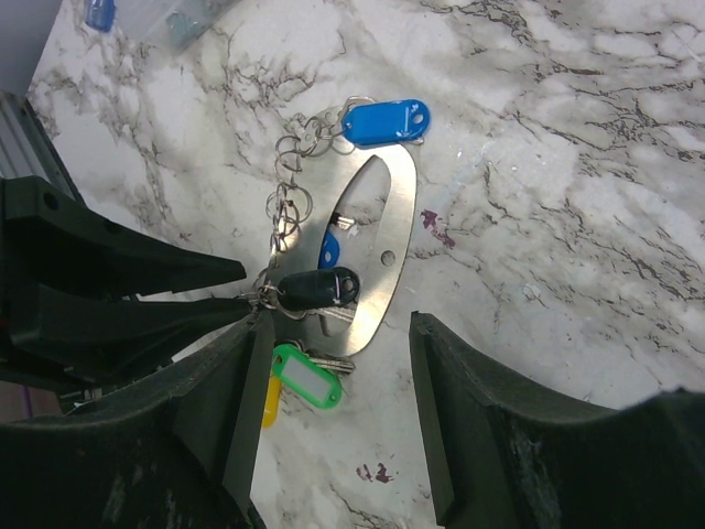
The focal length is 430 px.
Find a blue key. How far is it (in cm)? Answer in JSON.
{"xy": [392, 121], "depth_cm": 22.8}
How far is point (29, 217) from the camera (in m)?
0.17
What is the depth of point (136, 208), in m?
0.37
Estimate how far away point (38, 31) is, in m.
0.53
